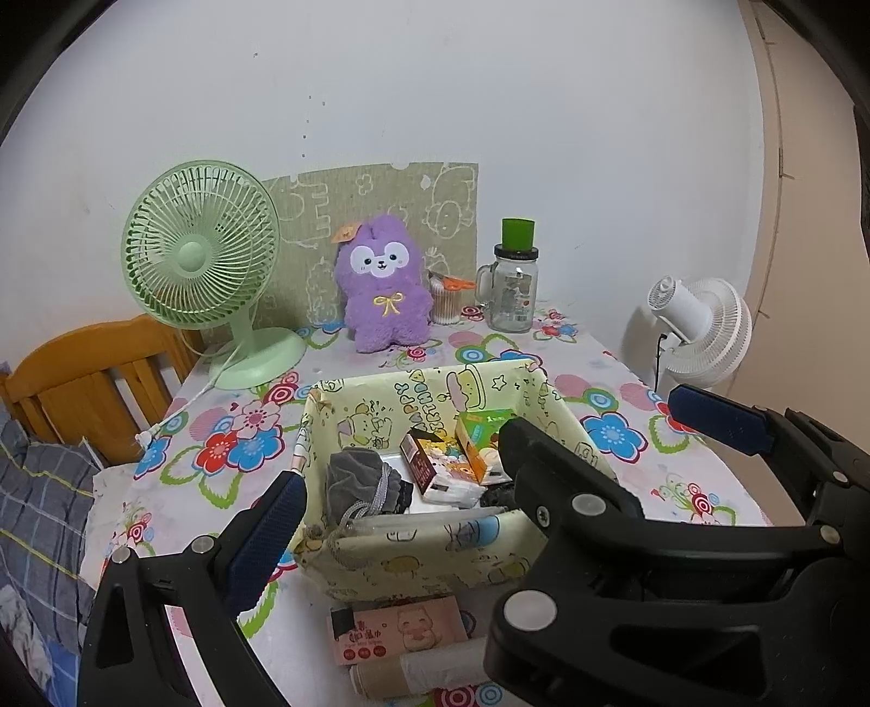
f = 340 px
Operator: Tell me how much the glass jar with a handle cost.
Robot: Can't tell from the photo
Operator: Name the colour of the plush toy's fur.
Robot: Purple
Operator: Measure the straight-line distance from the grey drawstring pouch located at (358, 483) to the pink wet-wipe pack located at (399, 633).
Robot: 11.1 cm
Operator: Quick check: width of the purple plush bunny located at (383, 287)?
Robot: 13.1 cm
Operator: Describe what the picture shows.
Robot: Black gripper jaws reach over a table with a floral cloth, which holds a patterned storage basket of small items, a desk fan, a plush toy and a glass jar, with a second fan off to the right.
